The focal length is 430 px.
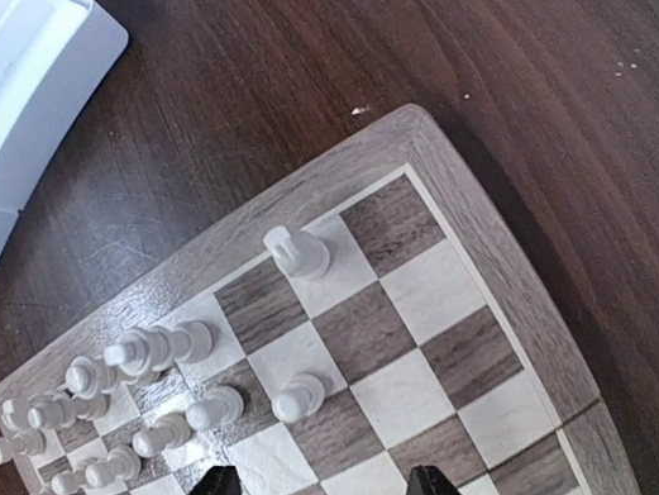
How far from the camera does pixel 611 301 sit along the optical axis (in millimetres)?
166

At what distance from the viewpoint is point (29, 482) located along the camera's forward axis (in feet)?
0.588

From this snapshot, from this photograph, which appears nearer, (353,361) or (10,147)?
(353,361)

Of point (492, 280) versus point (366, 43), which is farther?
point (366, 43)

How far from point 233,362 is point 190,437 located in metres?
0.041

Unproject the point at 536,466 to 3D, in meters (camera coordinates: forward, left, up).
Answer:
(0.140, -0.082, -0.085)

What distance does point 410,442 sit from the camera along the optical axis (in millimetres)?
151

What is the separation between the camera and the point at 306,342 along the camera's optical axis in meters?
0.163

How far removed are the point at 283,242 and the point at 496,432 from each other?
0.351 feet

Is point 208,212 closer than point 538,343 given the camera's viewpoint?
No

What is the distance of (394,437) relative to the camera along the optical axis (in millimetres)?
152

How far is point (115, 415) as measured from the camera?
17.4 centimetres

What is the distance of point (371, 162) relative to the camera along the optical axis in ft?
0.551

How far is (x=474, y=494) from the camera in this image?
5.64 inches

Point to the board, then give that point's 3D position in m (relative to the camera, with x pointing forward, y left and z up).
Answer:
(405, 396), at (0.154, -0.029, -0.056)

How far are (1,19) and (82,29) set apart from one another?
0.183 m

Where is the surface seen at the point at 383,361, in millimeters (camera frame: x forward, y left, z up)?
(157, -21, -43)

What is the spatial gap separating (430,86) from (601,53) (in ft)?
0.325
